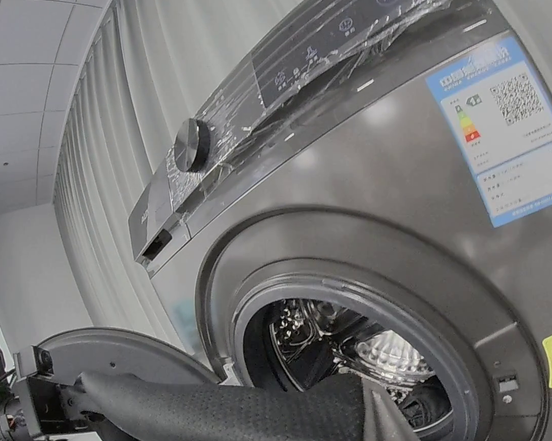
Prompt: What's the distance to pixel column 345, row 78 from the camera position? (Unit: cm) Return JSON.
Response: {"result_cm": 17.7}

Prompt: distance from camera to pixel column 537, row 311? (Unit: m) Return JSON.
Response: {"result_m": 0.116}

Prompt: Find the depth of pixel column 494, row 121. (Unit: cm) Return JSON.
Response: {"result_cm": 12.2}

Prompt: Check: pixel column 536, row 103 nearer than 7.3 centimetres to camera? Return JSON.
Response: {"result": false}

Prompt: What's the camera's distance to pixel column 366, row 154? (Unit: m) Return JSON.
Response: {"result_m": 0.181}

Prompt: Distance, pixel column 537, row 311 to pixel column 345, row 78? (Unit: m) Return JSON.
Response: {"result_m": 0.219}

